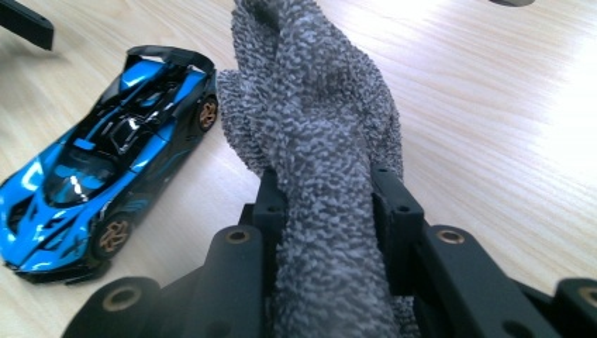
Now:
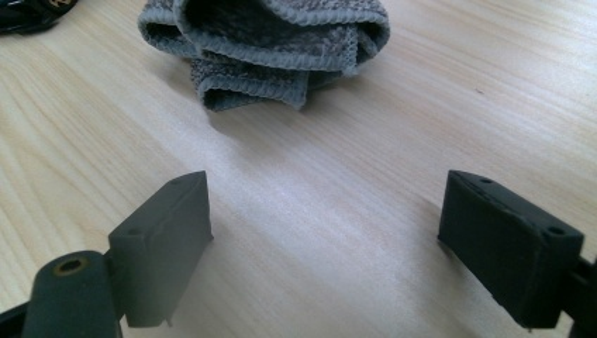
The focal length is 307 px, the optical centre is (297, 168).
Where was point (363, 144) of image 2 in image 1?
out of view
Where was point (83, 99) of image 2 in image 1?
out of view
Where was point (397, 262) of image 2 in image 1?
out of view
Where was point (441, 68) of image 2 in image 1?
out of view
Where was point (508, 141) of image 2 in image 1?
out of view
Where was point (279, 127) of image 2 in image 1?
out of view
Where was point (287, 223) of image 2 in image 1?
out of view
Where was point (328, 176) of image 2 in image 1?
out of view
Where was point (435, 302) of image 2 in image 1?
out of view
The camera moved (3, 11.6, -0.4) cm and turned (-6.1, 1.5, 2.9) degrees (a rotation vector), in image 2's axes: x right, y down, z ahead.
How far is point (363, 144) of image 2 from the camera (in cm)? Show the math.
Match in image 1: out of view, so can't triangulate
Depth ≈ 11.9 cm
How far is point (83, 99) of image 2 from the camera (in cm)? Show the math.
Match in image 1: out of view, so can't triangulate
Depth ≈ 13.6 cm
